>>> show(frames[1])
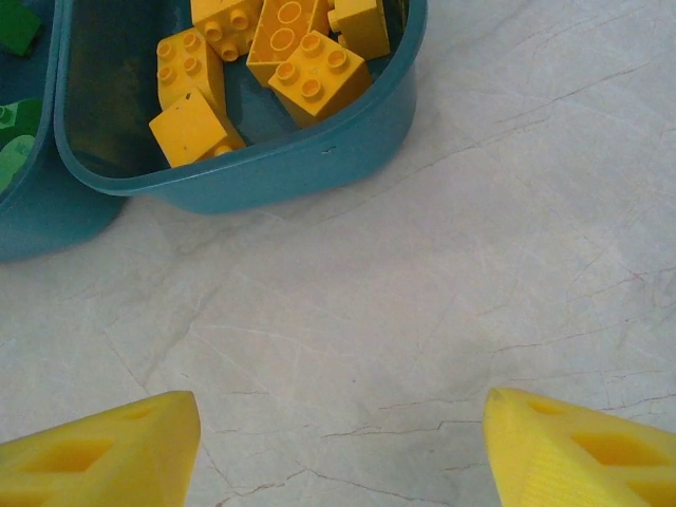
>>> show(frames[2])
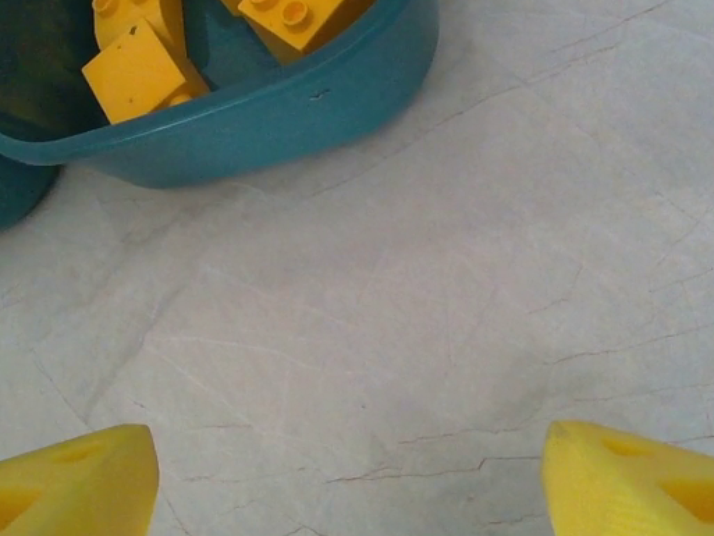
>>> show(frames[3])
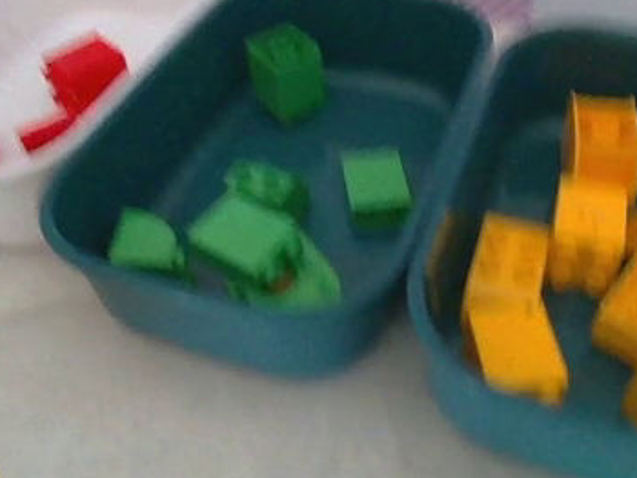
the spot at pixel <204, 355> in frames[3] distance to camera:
32.9cm.
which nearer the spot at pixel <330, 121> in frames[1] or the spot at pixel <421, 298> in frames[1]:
The spot at pixel <330, 121> in frames[1].
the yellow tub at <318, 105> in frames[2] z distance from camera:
15.3cm.
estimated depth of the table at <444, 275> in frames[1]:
17.9cm.
